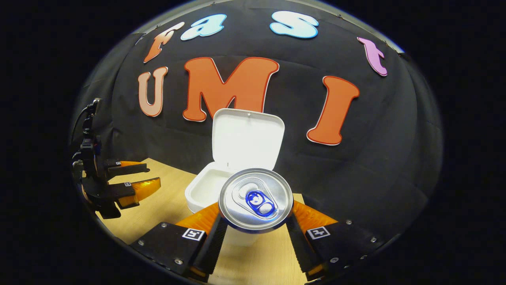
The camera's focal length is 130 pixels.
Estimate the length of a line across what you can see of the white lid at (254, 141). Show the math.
True size ≈ 18.8 cm
Edges: (212, 136), (280, 145)
Size in pixels = √((280 − 212)² + (145 − 136)²) = 69 px
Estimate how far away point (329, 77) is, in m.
0.30
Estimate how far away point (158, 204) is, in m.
0.39
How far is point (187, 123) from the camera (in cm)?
48.4
